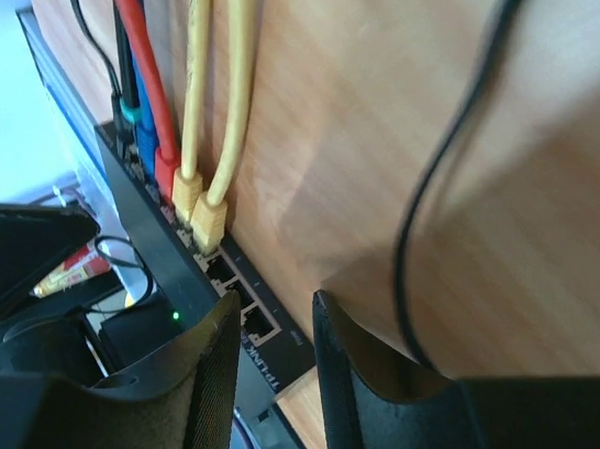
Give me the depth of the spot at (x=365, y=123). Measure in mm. Roughly 92 millimeters
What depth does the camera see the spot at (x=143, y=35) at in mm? Roughly 125 millimeters
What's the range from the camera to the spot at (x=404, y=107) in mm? Roughly 82 millimeters
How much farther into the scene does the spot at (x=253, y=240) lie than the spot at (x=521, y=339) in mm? Roughly 93 millimeters
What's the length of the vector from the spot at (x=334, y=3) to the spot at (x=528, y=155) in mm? Roughly 46 millimeters
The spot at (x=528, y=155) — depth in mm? Roughly 67 millimeters
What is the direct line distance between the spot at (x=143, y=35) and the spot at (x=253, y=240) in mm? Roughly 86 millimeters
